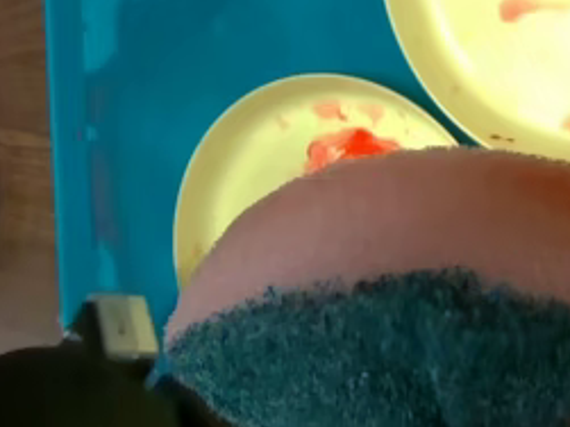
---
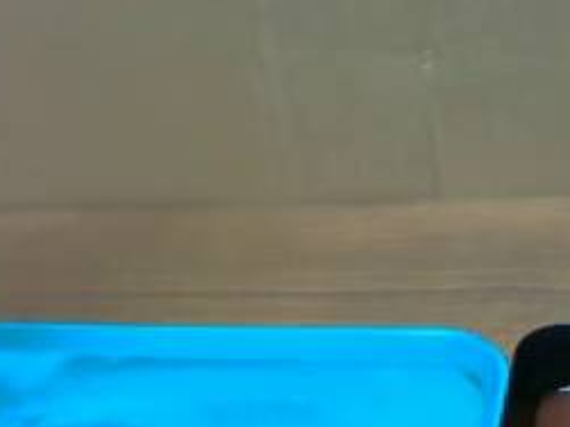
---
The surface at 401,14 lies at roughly 0.601 m from the camera.
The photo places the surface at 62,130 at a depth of 0.793 m.
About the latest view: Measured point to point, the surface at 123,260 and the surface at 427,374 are 0.336 m apart.
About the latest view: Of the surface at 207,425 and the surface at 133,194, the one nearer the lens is the surface at 207,425.
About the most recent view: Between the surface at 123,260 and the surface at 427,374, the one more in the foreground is the surface at 427,374.
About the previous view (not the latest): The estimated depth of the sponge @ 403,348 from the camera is 0.073 m.
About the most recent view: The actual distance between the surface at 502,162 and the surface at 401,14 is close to 0.150 m.
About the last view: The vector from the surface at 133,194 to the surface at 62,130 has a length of 0.092 m.
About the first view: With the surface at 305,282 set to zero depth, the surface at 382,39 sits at 0.262 m.
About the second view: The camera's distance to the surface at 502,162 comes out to 0.611 m.
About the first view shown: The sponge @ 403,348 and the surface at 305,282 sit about 0.013 m from each other.
